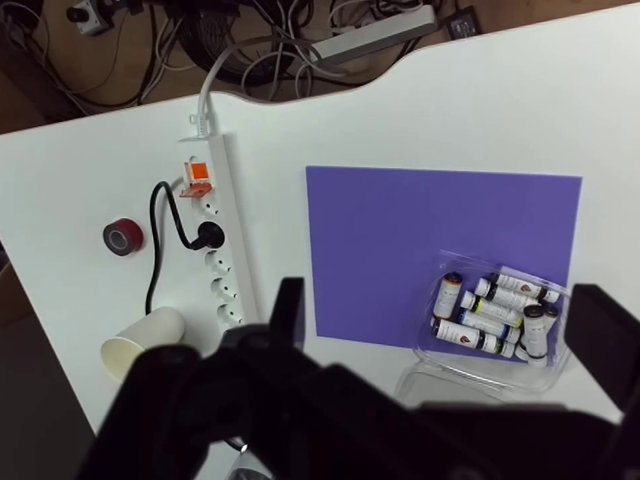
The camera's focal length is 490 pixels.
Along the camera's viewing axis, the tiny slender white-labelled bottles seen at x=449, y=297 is 607 mm out.
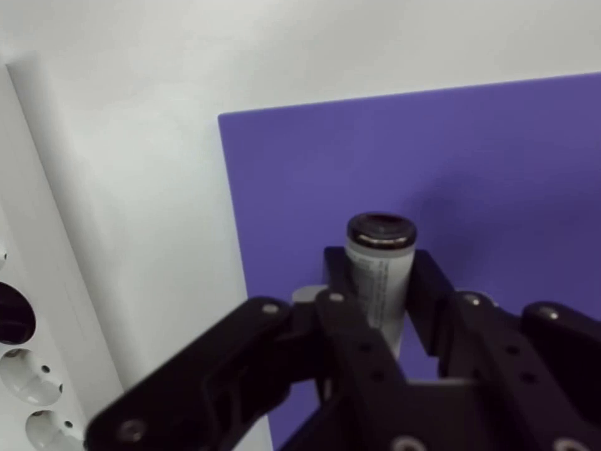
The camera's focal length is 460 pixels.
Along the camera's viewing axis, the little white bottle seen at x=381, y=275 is 153 mm out.
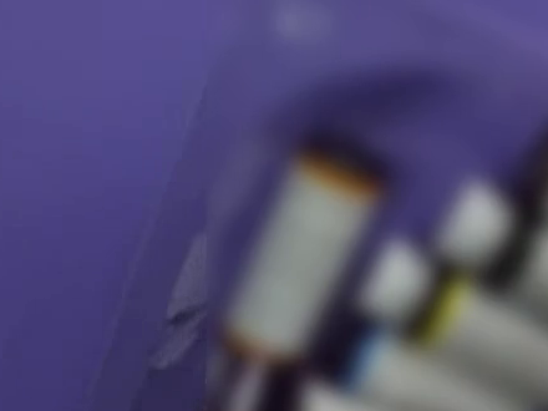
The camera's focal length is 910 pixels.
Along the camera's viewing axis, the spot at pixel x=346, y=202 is 229 mm out.
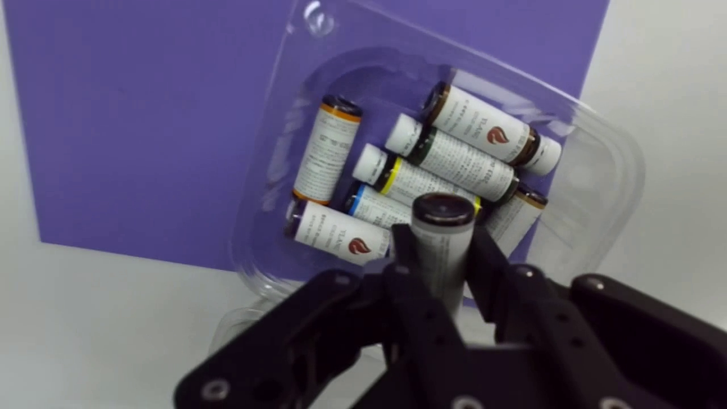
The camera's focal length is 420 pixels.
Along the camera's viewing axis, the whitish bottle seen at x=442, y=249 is 152 mm out.
